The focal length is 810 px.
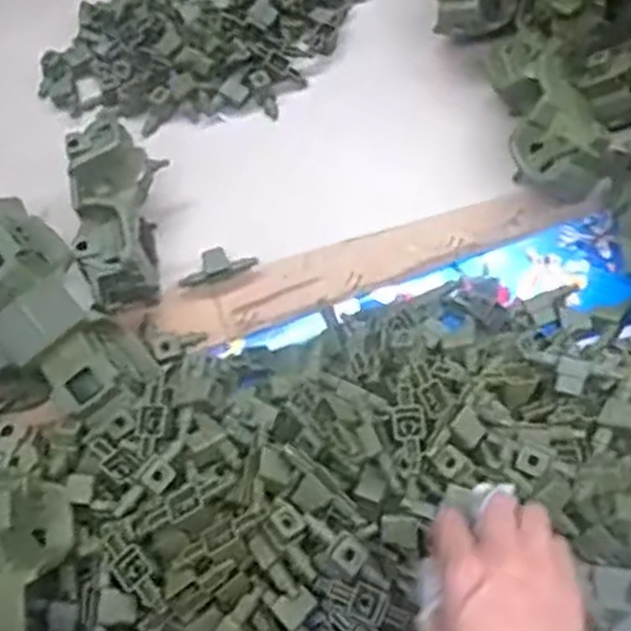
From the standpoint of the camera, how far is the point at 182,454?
56.2 cm

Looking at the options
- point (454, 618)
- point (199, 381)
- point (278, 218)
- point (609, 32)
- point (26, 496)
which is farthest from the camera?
point (278, 218)

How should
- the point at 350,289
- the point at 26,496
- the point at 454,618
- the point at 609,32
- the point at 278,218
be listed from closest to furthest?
the point at 454,618
the point at 26,496
the point at 350,289
the point at 609,32
the point at 278,218

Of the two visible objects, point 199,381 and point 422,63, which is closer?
point 199,381

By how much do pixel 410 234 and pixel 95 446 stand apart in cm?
31.8

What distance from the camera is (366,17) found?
0.865 metres

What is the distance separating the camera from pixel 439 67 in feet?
3.034

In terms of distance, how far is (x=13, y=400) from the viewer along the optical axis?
65.4cm

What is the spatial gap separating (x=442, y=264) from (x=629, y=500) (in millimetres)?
263

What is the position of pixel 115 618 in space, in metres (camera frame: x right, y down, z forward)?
(-0.124, 0.187, 0.507)

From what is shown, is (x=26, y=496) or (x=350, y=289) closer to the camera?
(x=26, y=496)

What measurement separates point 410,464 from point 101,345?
24.6 cm

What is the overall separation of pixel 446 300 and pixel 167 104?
35.4 cm

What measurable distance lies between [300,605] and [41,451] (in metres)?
0.218

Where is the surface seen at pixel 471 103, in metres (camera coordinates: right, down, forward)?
(0.185, -0.252, 0.953)

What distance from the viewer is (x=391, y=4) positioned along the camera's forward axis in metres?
0.883

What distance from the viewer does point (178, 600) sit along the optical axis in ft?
1.704

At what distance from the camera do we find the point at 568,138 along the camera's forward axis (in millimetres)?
659

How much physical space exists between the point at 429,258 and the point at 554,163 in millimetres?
131

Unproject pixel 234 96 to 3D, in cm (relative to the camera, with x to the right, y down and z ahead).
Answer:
(-8.0, -21.7, 80.4)

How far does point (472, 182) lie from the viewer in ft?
3.197

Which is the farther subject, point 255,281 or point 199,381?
point 255,281

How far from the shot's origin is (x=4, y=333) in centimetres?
60.5
